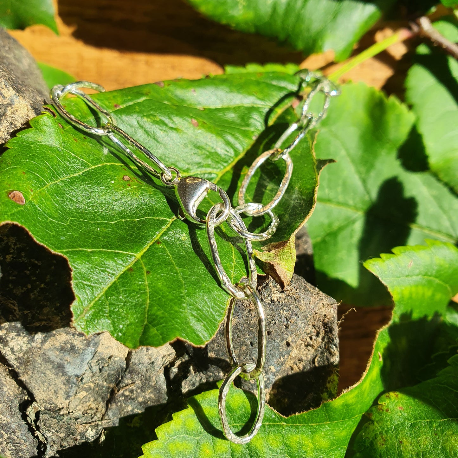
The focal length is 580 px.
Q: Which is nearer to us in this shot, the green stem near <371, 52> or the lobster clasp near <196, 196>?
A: the lobster clasp
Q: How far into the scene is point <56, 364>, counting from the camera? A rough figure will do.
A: 11 cm
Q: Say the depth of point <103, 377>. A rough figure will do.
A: 11 cm
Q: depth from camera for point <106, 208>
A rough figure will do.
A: 11 cm
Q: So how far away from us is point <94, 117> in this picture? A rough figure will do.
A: 12 cm
